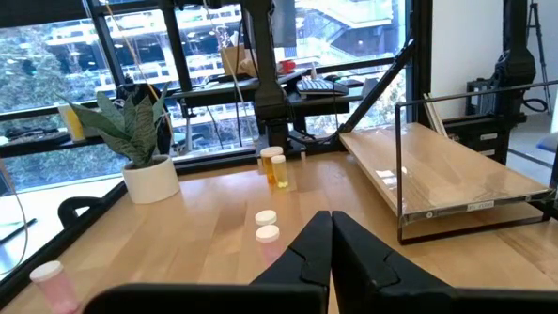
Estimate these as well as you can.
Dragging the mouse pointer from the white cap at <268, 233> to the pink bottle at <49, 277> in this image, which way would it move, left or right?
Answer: Left.
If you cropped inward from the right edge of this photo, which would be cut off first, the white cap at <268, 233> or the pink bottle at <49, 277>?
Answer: The white cap.
